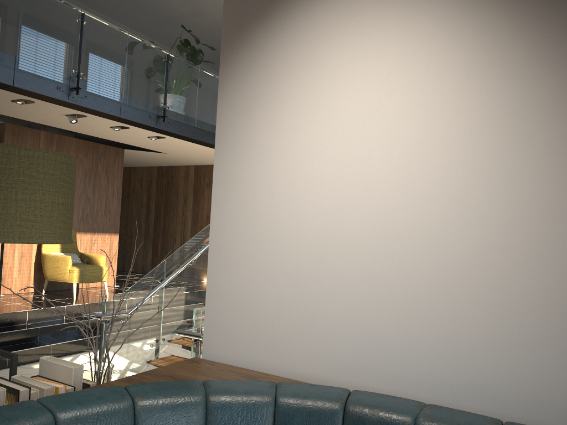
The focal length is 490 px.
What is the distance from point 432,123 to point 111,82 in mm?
6058

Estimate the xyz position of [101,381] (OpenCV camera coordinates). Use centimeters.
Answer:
(-55, 49, 149)

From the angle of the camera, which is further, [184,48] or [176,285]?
[184,48]

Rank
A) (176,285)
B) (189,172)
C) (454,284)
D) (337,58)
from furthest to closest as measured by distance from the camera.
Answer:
(189,172)
(176,285)
(337,58)
(454,284)

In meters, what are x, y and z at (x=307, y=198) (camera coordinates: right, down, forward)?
(0.07, -0.06, 1.49)

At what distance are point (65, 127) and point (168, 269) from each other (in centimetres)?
388

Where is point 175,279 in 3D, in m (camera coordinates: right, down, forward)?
(-1.19, 0.66, 5.41)

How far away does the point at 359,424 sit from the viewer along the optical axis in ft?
3.81

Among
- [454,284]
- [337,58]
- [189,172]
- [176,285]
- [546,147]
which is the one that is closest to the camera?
[546,147]

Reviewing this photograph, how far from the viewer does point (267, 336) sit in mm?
1541

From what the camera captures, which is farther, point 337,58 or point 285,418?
point 337,58

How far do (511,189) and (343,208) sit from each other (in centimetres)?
45

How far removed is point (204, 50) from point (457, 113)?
40.3 ft

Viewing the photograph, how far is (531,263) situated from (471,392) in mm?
355

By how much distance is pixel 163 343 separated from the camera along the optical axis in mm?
5289

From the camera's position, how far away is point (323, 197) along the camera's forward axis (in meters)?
1.47

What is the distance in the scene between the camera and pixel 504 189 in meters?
1.22

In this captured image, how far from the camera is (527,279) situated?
46.5 inches

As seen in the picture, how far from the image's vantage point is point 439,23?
4.33ft

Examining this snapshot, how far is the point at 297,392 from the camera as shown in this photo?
125 cm

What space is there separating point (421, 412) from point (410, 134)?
2.34ft

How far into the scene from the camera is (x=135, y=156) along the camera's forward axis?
35.2 ft
